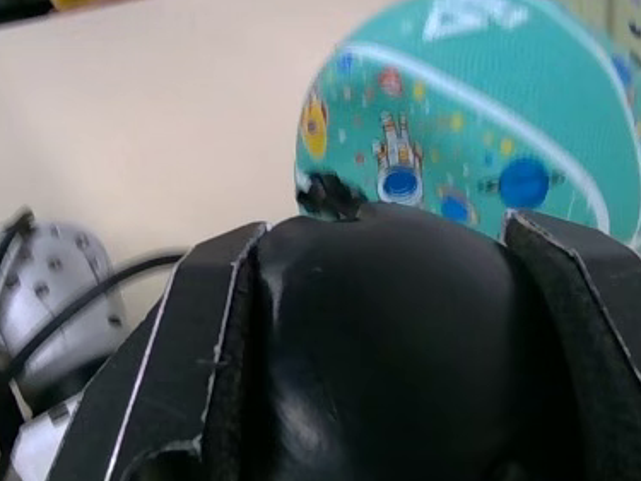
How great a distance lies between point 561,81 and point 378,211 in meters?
0.203

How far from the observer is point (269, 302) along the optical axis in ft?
0.244

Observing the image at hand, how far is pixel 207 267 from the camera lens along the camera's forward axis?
7.3 centimetres

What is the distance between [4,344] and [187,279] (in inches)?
8.99

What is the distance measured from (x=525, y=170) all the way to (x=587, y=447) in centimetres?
19.9

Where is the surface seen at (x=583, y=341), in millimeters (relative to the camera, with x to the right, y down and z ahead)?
(27, 10, 67)

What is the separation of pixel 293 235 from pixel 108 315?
21.8 cm

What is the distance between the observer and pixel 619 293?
0.217 ft

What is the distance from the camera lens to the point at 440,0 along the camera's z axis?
29.3cm

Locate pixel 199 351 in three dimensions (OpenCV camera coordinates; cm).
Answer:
(-1.1, 1.0, 6.3)

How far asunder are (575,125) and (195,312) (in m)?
0.227

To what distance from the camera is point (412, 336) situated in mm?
70

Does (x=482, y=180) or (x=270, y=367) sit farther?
(x=482, y=180)

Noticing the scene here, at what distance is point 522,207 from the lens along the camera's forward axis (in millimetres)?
258

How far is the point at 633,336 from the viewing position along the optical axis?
62 millimetres

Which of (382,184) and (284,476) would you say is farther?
(382,184)

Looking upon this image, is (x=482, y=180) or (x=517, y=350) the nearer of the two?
(x=517, y=350)

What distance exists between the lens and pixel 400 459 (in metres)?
0.065

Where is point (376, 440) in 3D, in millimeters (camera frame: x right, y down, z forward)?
(5, 19, 65)

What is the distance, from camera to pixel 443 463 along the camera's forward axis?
6.5cm
